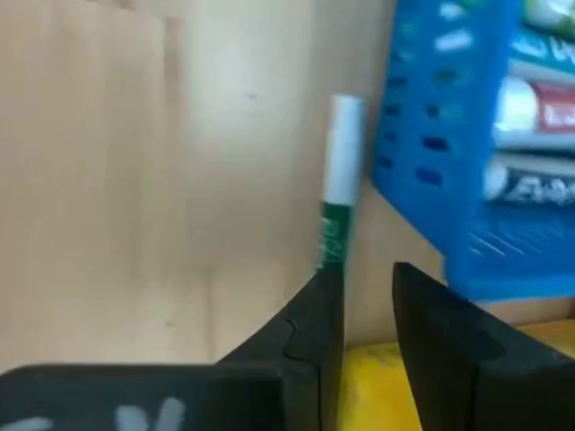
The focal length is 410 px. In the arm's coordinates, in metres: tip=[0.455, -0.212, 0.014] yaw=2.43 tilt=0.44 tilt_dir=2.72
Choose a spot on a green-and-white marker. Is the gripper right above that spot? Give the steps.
Green-and-white marker: pixel (335, 183)
Where the gripper would land: (342, 256)
Gap right in the image ≈ -0.002 m
Gap up in the image ≈ 0.022 m
Image right, in the arm's axes = (cos(yaw), sin(yaw)) = (cos(2.43), sin(2.43)) = (-0.757, 0.653)
Image up, in the arm's axes = (-sin(yaw), cos(yaw)) = (-0.653, -0.757)
Move = gap right × image right + gap up × image up = -0.002 × (-0.757, 0.653) + 0.022 × (-0.653, -0.757) = (-0.013, -0.018) m
Goal = tip + move = (0.455, -0.212) + (-0.013, -0.018) = (0.442, -0.230) m
Length of the move = √((-0.013)² + (-0.018)²) = 0.022 m
Lined up (within 0.02 m)? 0.022 ≥ 0.02, so no
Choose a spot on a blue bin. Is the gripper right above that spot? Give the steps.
Blue bin: pixel (555, 166)
Where the gripper would land: (342, 256)
Gap right in the image ≈ 0.071 m
Gap up in the image ≈ 0.025 m
Image right, in the arm's axes = (cos(yaw), sin(yaw)) = (cos(2.43), sin(2.43)) = (-0.757, 0.653)
Image up, in the arm's axes = (-sin(yaw), cos(yaw)) = (-0.653, -0.757)
Move = gap right × image right + gap up × image up = 0.071 × (-0.757, 0.653) + 0.025 × (-0.653, -0.757) = (-0.070, 0.027) m
Goal = tip + move = (0.455, -0.212) + (-0.070, 0.027) = (0.385, -0.185) m
Length of the move = √((-0.070)² + 0.027²) = 0.075 m
Lined up (within 0.02 m)? 0.075 ≥ 0.02, so no
